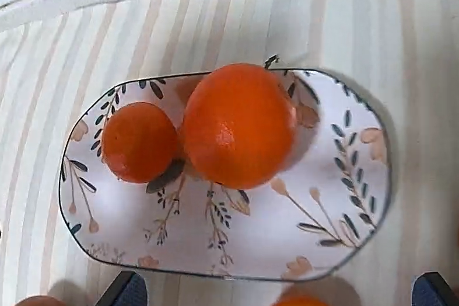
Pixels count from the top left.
Q1. Compared to 3.8 cm, is the orange seen at <239, 118> wider?
A: No B: Yes
A1. B

Q2. please estimate depth for the orange seen at <239, 118>
A: 10.9 cm B: 21.5 cm C: 42.4 cm D: 5.5 cm
A2. B

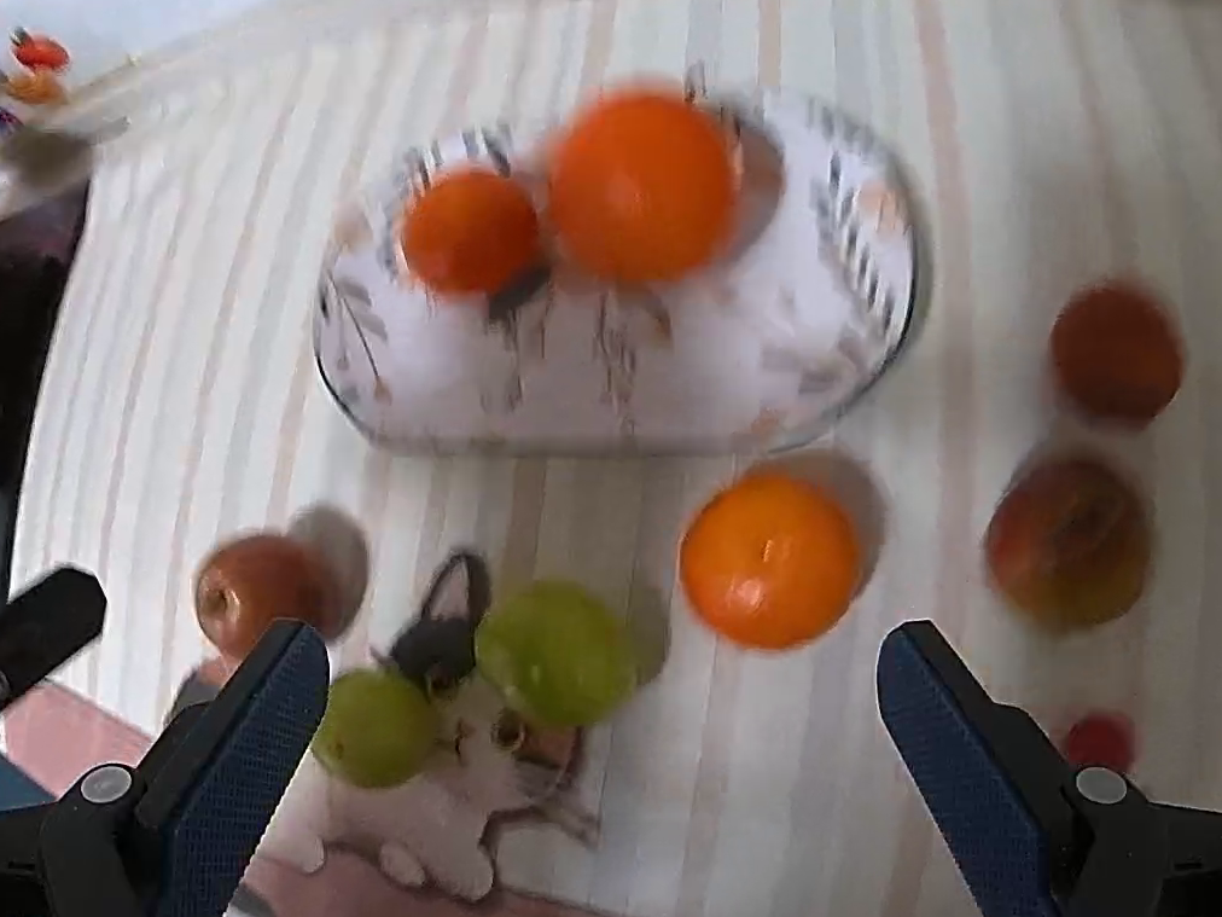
Q3. please estimate depth for the reddish fruit seen at <259, 581>
A: 16.9 cm B: 52.2 cm C: 91.9 cm D: 29.7 cm
A3. D

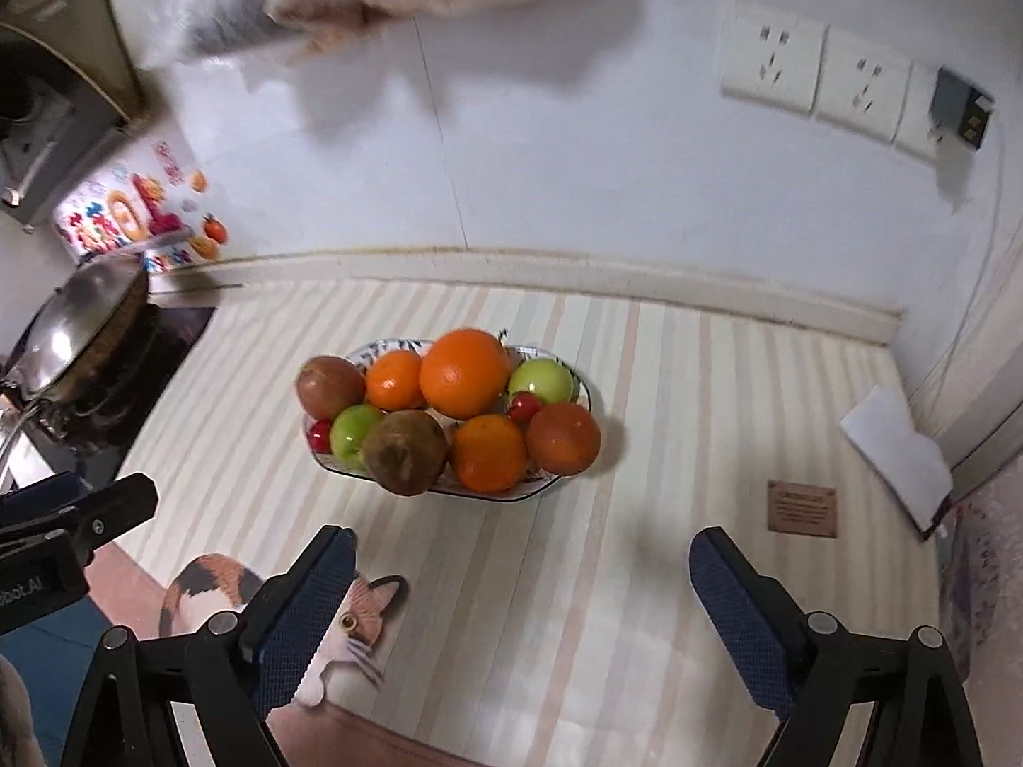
Q4. please estimate depth for the oval plate seen at <537, 479>
A: 34.8 cm B: 21.9 cm
A4. A

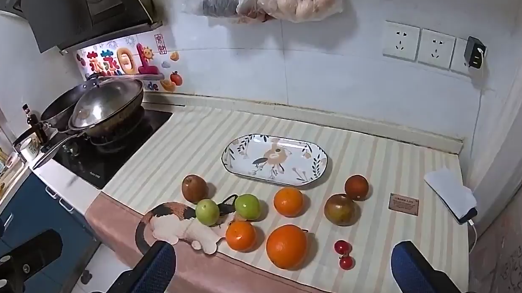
Q5. please estimate depth for the wok seen at <112, 99>
A: 70.9 cm B: 148.1 cm C: 102.5 cm
A5. A

